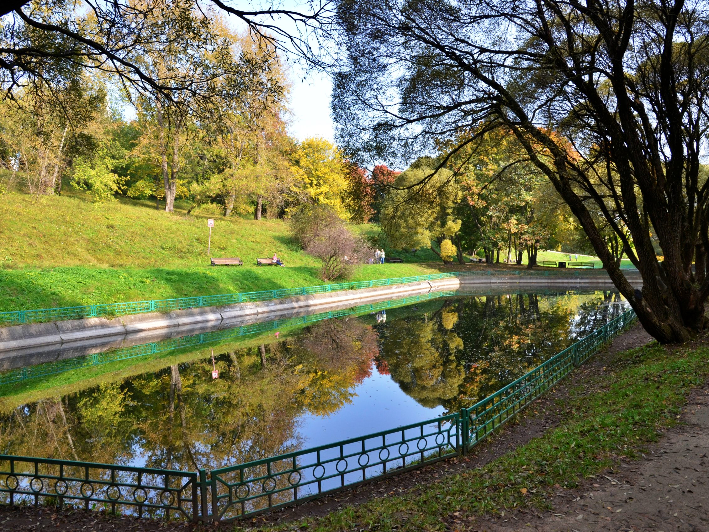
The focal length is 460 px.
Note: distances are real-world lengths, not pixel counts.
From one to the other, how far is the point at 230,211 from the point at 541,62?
111 ft

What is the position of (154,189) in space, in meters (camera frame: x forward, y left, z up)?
(41.78, 18.41, 7.00)

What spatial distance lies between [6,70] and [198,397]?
818 cm

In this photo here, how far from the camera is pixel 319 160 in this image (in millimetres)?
46188

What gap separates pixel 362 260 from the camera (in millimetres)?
35206

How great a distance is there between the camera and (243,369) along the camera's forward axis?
14700 millimetres

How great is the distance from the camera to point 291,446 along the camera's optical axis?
889cm

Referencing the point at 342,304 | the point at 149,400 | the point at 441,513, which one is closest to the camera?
the point at 441,513

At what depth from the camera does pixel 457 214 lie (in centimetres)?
4903

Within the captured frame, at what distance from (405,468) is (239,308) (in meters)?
17.9

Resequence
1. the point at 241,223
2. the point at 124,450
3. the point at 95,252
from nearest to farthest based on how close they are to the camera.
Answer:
1. the point at 124,450
2. the point at 95,252
3. the point at 241,223

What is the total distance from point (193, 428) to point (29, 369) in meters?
7.76

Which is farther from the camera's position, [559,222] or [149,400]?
[559,222]

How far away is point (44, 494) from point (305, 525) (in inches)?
129

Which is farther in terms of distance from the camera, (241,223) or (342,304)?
(241,223)

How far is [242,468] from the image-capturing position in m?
5.44

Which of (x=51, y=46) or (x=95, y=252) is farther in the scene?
(x=95, y=252)

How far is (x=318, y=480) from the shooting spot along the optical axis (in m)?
5.98

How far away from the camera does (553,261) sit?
55.1 metres

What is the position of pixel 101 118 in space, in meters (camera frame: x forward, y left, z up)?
(31.34, 17.53, 10.19)

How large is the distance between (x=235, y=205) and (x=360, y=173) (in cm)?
3232

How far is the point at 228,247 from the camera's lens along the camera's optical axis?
33.6 meters

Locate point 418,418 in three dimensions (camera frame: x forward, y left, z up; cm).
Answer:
(1060, -148, -352)
